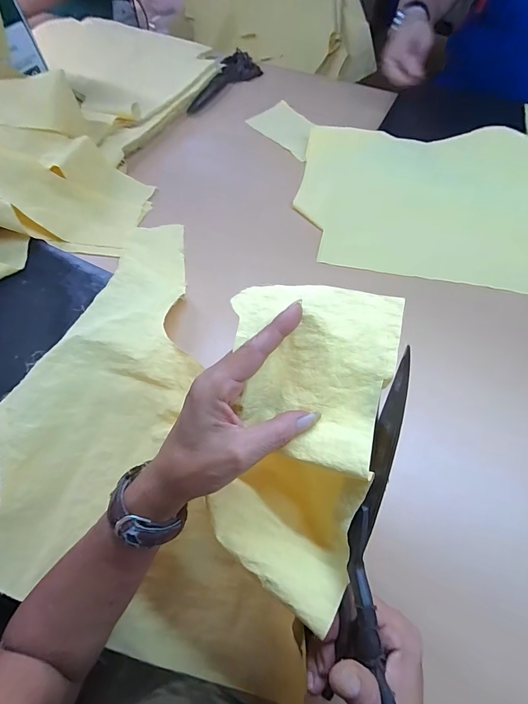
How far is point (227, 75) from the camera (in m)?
0.699
